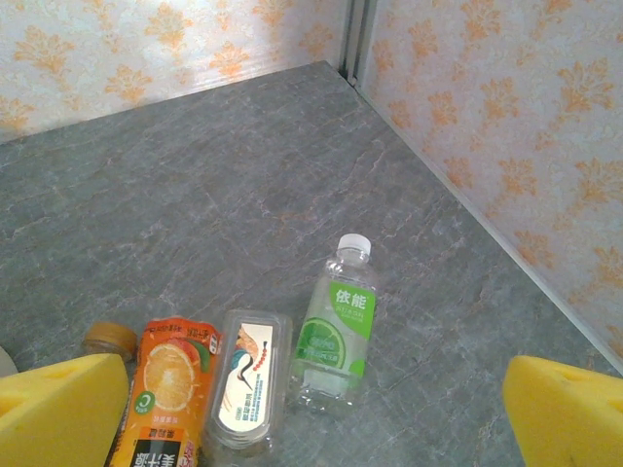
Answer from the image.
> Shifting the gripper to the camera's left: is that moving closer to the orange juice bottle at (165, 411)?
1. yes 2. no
1
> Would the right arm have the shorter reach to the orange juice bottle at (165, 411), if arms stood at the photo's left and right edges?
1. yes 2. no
2
